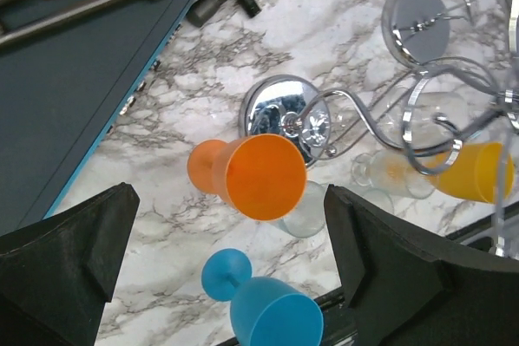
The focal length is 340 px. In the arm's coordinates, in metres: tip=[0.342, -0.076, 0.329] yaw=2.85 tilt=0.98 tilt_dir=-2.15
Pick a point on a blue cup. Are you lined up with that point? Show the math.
Blue cup: at (277, 320)
Spot straight below the gripper: (144, 176)
Error right in the image ≈ 0.132 m
Error up in the image ≈ -0.161 m
Image right, in the arm's axes = (cos(yaw), sin(yaw)) = (cos(2.85), sin(2.85)) = (-0.958, 0.287)
Image up, in the arm's axes = (-sin(yaw), cos(yaw)) = (-0.287, -0.958)
Move = error right × image right + error up × image up = 0.132 × (-0.958, 0.287) + (-0.161) × (-0.287, -0.958) = (-0.080, 0.192) m
Goal = tip + move = (0.342, -0.076) + (-0.080, 0.192) = (0.262, 0.116) m
Length of the move = √((-0.080)² + 0.192²) = 0.208 m
Lined up (within 0.02 m)? 0.208 ≥ 0.02, so no
